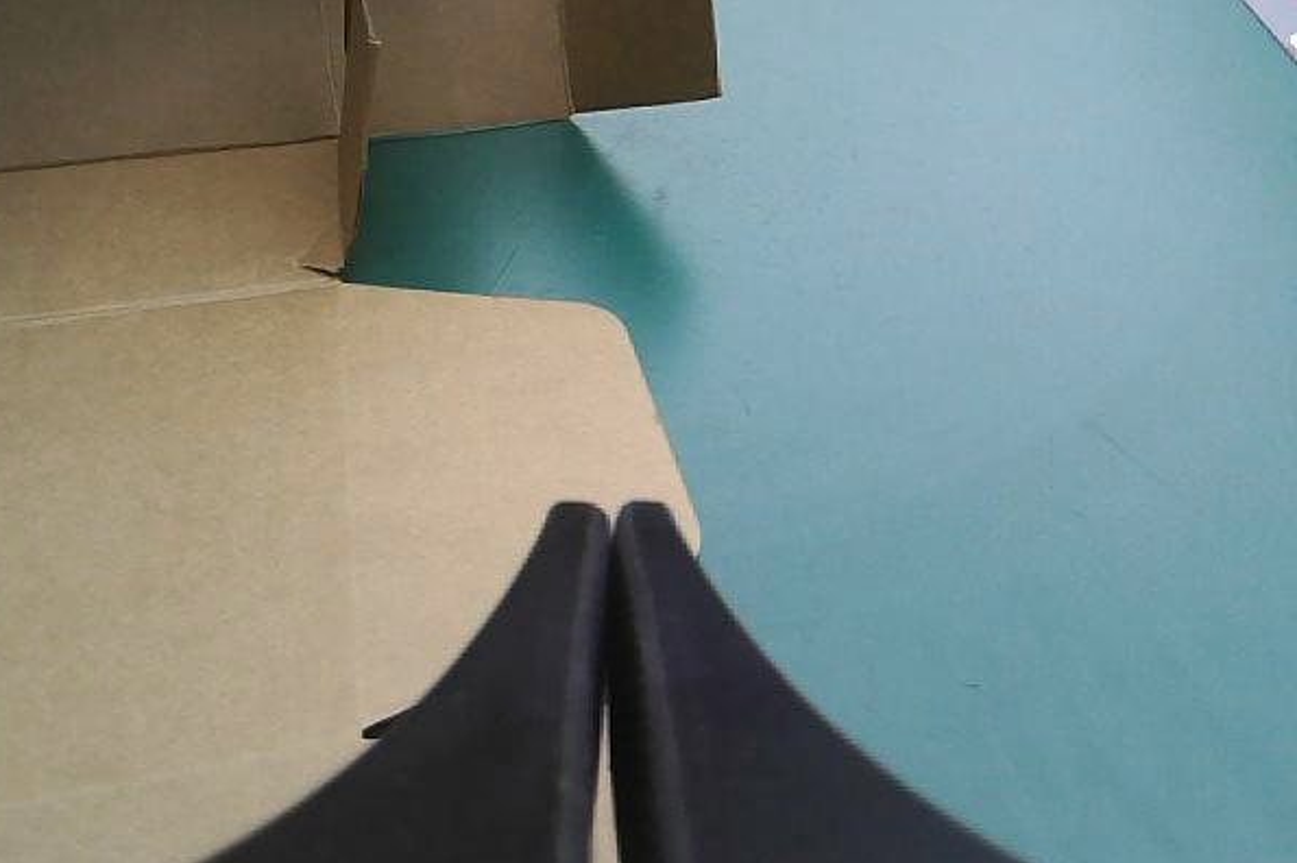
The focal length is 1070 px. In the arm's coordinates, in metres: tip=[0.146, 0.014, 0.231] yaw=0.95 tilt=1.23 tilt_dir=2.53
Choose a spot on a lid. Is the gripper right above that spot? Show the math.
Lid: pixel (166, 478)
Where the gripper would land: below the image
Error right in the image ≈ -0.132 m
Error up in the image ≈ 0.139 m
Image right, in the arm's axes = (cos(yaw), sin(yaw)) = (cos(0.95), sin(0.95)) = (0.582, 0.813)
Image up, in the arm's axes = (-sin(yaw), cos(yaw)) = (-0.813, 0.582)
Move = error right × image right + error up × image up = -0.132 × (0.582, 0.813) + 0.139 × (-0.813, 0.582) = (-0.190, -0.026) m
Goal = tip + move = (0.146, 0.014) + (-0.190, -0.026) = (-0.044, -0.012) m
Length of the move = √((-0.190)² + (-0.026)²) = 0.192 m
Lined up (within 0.02 m)? 0.192 ≥ 0.02, so no
